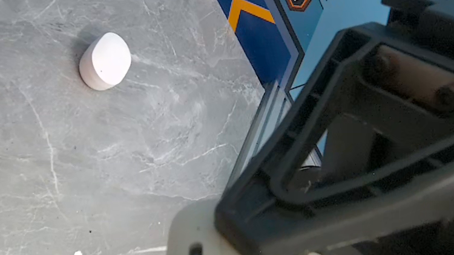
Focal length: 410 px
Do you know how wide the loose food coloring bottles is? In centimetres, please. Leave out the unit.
not visible

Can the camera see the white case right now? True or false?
true

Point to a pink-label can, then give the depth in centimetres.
no pink-label can in view

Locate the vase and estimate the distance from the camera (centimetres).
vase not visible

